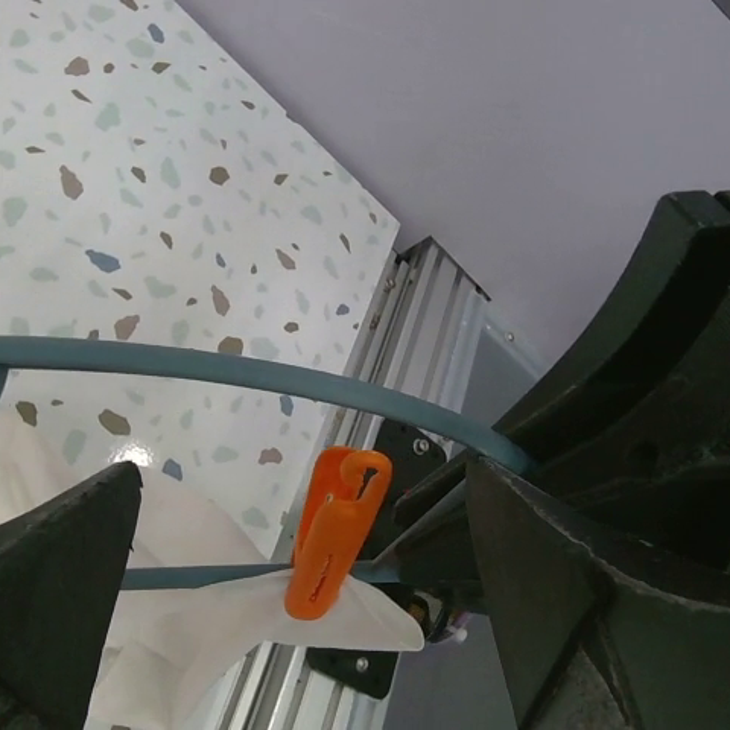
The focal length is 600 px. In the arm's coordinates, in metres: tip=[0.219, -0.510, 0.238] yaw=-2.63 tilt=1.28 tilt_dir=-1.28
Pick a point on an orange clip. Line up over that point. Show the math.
Orange clip: pixel (338, 510)
Where the gripper would land: (63, 535)
Gap right in the picture ~ 0.014 m
Gap up in the picture ~ -0.009 m, after correcting for the viewing angle (in raw pixels, the point is above the landing spot)
Picture right, in the arm's axes = (cos(yaw), sin(yaw)) = (cos(-2.63), sin(-2.63)) = (-0.872, -0.490)
Picture up, in the arm's axes = (-sin(yaw), cos(yaw)) = (0.490, -0.872)
Move = gap right * picture right + gap up * picture up = 0.014 * (-0.872, -0.490) + (-0.009) * (0.490, -0.872) = (-0.017, 0.001) m
Target = tip + move = (0.219, -0.510) + (-0.017, 0.001) = (0.202, -0.509) m
Distance to move = sqrt((-0.017)**2 + 0.001**2) = 0.017 m
Lined up before moving (within 0.02 m)? 0.017 < 0.02, so yes
